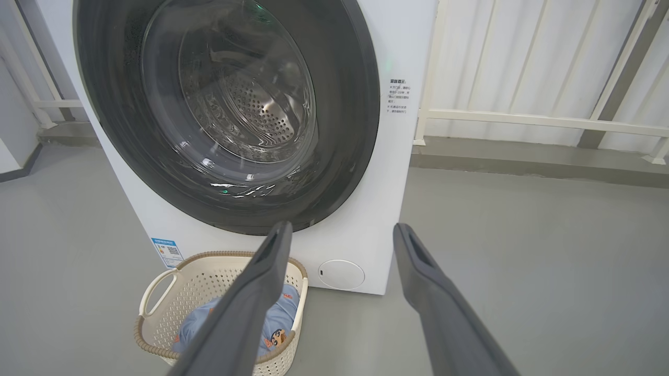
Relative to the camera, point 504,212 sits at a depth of 34.9 in.
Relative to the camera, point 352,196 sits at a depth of 18.2 in.
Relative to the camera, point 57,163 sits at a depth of 49.8 in.
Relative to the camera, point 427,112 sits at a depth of 44.9 in.
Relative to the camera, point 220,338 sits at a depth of 2.3 in.
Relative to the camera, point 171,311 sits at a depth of 19.8 in.
